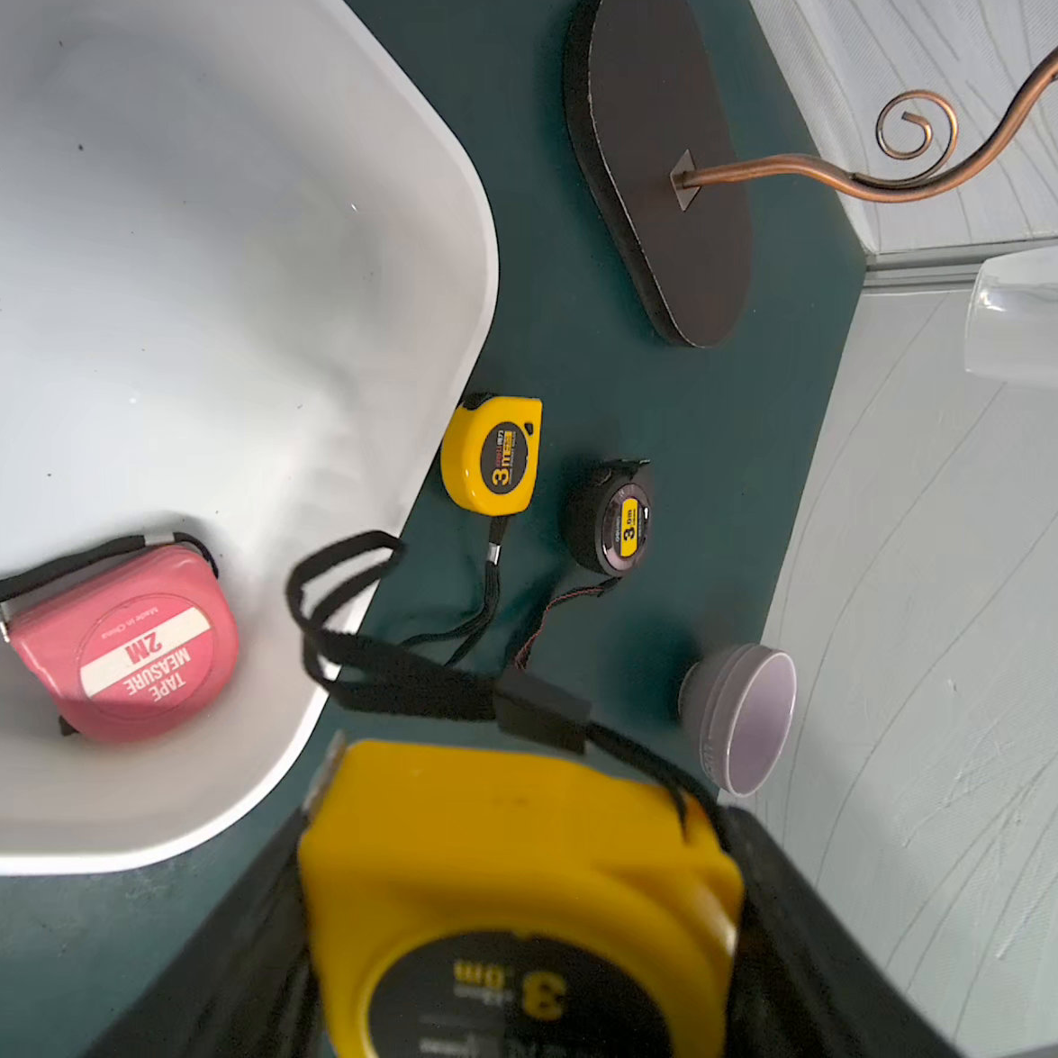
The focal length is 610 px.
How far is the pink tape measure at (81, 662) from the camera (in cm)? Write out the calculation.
Real size ≈ 6.0 cm
Opposite edges: (47, 563), (108, 741)
Size in the image = √((108 - 47)² + (741 - 563)²) = 188 px
Distance = focal length · real size / size in the image = 610 · 6.0 / 188 = 19.5 cm
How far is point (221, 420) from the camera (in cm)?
23.0
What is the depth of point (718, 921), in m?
0.070
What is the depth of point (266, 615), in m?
0.238
